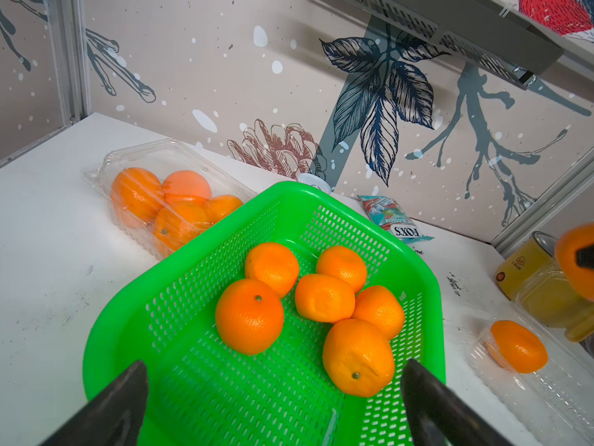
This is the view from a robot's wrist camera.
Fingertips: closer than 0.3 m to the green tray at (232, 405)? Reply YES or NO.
YES
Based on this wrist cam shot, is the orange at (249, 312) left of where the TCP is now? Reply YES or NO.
YES
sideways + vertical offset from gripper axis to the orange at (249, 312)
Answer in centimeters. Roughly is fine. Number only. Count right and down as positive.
-2, 11
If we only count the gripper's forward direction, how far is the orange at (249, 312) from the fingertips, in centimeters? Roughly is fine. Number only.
14
